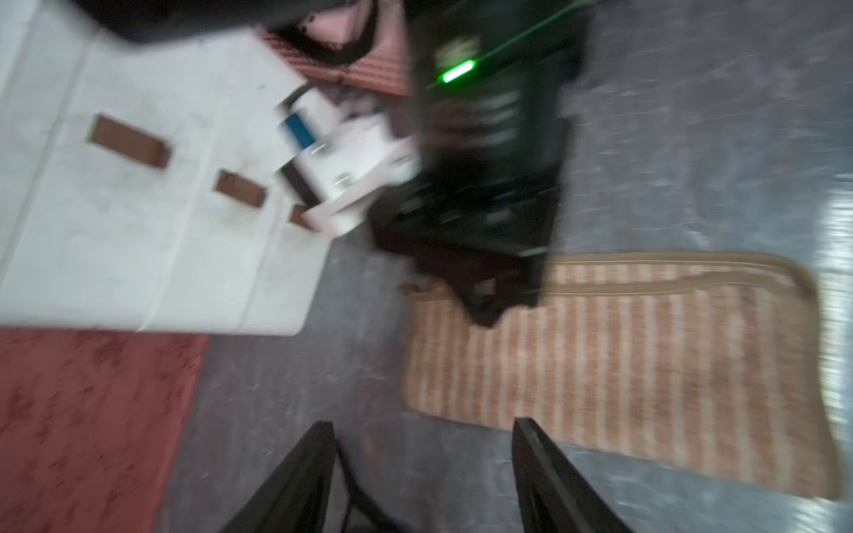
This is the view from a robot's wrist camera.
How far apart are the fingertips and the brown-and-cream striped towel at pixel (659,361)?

It's 185 millimetres.

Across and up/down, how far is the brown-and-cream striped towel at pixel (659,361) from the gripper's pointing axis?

It's 155 millimetres right and 54 millimetres down.

